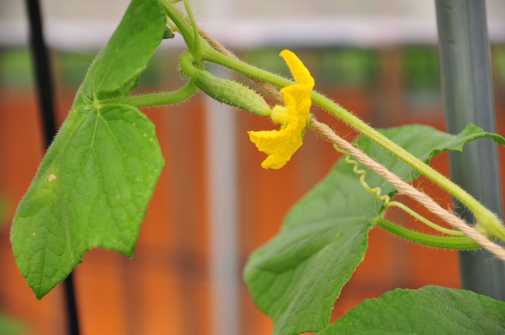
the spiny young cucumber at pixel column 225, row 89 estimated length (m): 0.038
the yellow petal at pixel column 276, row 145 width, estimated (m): 0.013
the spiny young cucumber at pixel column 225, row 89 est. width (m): 0.009
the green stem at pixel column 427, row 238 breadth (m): 0.004
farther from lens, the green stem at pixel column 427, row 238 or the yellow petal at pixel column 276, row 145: green stem
